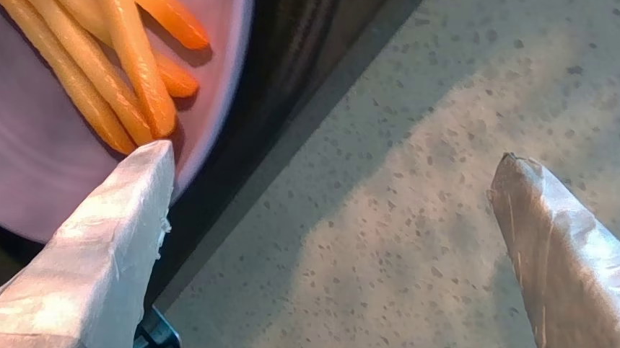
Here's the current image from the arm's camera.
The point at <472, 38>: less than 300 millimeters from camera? yes
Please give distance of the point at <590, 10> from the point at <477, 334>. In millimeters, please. around 121 millimeters
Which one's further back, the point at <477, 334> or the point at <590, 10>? the point at <477, 334>
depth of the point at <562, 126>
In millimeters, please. around 151 millimeters
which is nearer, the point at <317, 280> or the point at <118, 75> the point at <118, 75>
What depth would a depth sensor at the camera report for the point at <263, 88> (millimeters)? around 136 millimeters
